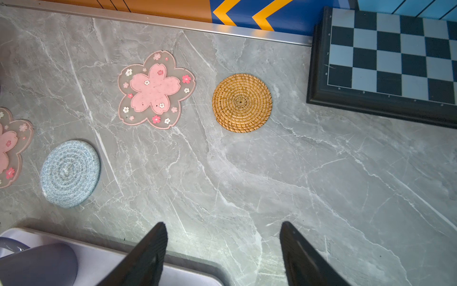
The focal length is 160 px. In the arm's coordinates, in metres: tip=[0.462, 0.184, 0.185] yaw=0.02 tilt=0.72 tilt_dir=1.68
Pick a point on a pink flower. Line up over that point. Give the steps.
Pink flower: at (153, 93)
Spot straight below the gripper: (229, 199)
Error right in the picture ~ -0.143 m
Error up in the picture ~ 0.179 m
Picture right, in the arm's axes = (cos(yaw), sin(yaw)) = (cos(0.02), sin(0.02)) = (1.000, 0.020)
Picture up, in the arm's axes = (-sin(yaw), cos(yaw)) = (-0.020, 1.000)
Move = error right * picture right + error up * picture up = -0.143 * (1.000, 0.020) + 0.179 * (-0.020, 1.000) = (-0.147, 0.176) m
New position = tip + move = (0.462, 0.184) + (-0.147, 0.176) = (0.315, 0.360) m
Length of the move = sqrt((-0.147)**2 + 0.176**2) = 0.229 m
Lined up already (within 0.02 m)? 0.229 >= 0.02, so no
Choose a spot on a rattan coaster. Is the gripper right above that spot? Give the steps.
Rattan coaster: at (241, 96)
Spot straight below the gripper: (229, 199)
Error right in the picture ~ 0.024 m
Error up in the picture ~ 0.166 m
Picture right, in the arm's axes = (cos(yaw), sin(yaw)) = (cos(0.02), sin(0.02)) = (1.000, 0.020)
Picture up, in the arm's axes = (-sin(yaw), cos(yaw)) = (-0.020, 1.000)
Move = error right * picture right + error up * picture up = 0.024 * (1.000, 0.020) + 0.166 * (-0.020, 1.000) = (0.021, 0.166) m
New position = tip + move = (0.462, 0.184) + (0.021, 0.166) = (0.483, 0.350) m
Length of the move = sqrt(0.021**2 + 0.166**2) = 0.167 m
Lined up (within 0.02 m)? 0.167 >= 0.02, so no
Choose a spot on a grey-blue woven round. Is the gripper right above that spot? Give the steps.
Grey-blue woven round: at (70, 170)
Spot straight below the gripper: (229, 199)
Error right in the picture ~ -0.278 m
Error up in the picture ~ 0.046 m
Picture right, in the arm's axes = (cos(yaw), sin(yaw)) = (cos(0.02), sin(0.02)) = (1.000, 0.020)
Picture up, in the arm's axes = (-sin(yaw), cos(yaw)) = (-0.020, 1.000)
Move = error right * picture right + error up * picture up = -0.278 * (1.000, 0.020) + 0.046 * (-0.020, 1.000) = (-0.279, 0.040) m
New position = tip + move = (0.462, 0.184) + (-0.279, 0.040) = (0.183, 0.224) m
Length of the move = sqrt((-0.279)**2 + 0.040**2) = 0.282 m
Lined up (within 0.02 m)? 0.282 >= 0.02, so no
